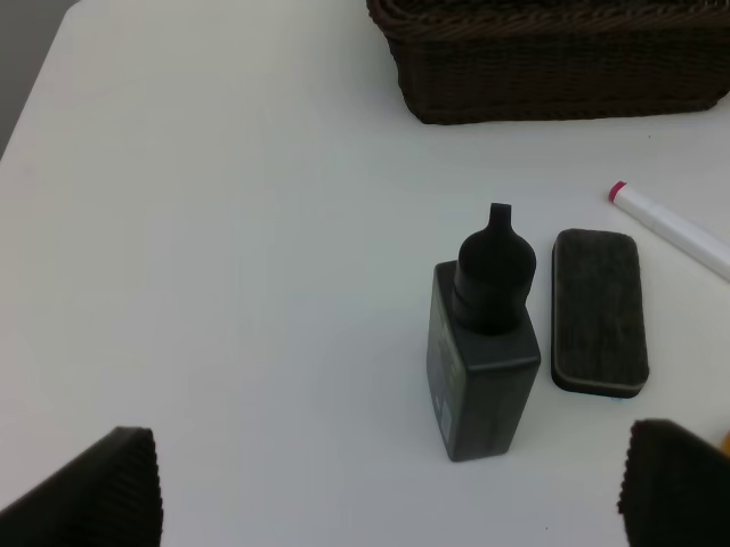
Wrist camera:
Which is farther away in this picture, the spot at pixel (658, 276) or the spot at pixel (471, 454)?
It would be the spot at pixel (658, 276).
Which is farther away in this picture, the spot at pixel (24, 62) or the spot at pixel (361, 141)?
It would be the spot at pixel (24, 62).
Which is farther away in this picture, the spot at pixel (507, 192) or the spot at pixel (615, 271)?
It would be the spot at pixel (507, 192).
